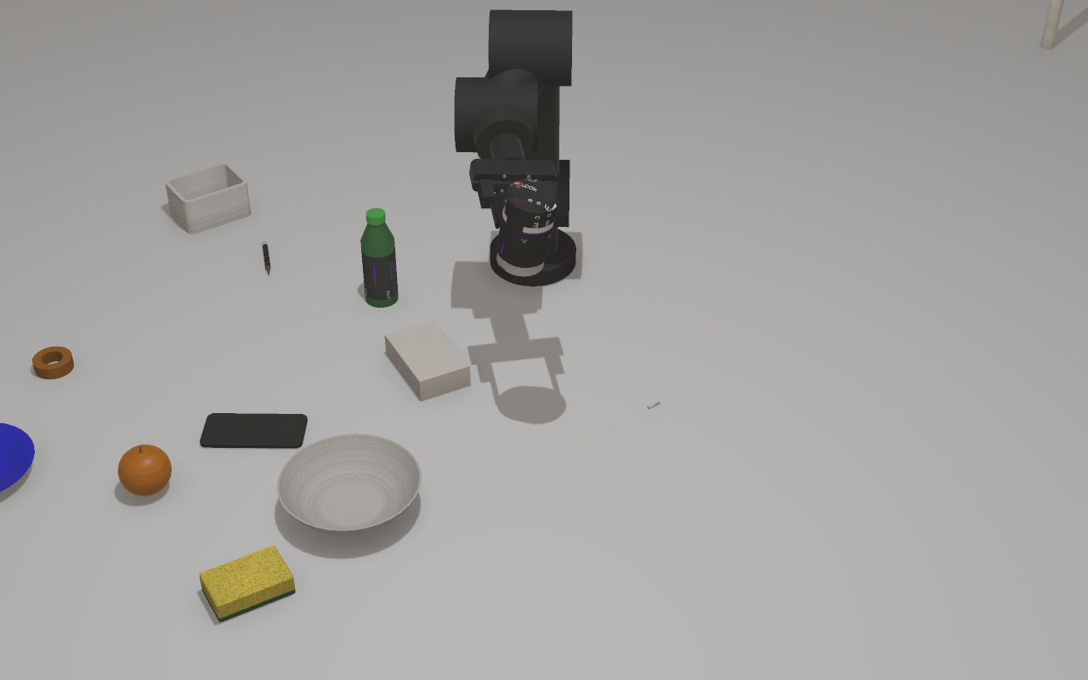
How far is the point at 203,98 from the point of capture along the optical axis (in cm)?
296.5

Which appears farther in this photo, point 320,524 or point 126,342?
point 126,342

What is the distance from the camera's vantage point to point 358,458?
6.773ft

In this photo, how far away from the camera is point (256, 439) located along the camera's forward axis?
6.940 ft

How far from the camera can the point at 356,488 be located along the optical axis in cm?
203.9

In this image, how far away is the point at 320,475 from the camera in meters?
2.046

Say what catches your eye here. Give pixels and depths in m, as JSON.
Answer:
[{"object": "bin", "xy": [208, 197], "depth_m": 2.541}, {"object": "jar", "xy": [526, 227], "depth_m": 1.938}]

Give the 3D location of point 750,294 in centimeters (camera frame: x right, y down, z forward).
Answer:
(33.5, -7.4, 242.2)

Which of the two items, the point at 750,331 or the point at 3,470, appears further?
the point at 750,331

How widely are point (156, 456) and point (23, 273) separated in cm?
63.1

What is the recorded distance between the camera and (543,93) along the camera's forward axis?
85.68 inches

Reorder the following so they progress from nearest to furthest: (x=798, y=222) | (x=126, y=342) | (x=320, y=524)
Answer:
(x=320, y=524), (x=126, y=342), (x=798, y=222)

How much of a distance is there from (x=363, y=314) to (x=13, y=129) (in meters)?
0.950

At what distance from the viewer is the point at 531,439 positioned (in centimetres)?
212.8

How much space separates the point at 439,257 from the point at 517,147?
18.48 inches

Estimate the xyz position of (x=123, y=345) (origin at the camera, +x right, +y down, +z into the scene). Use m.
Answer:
(-0.651, 0.009, 2.306)

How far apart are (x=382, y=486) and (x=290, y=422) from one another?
0.644 feet

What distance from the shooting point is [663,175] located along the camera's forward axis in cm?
272.7
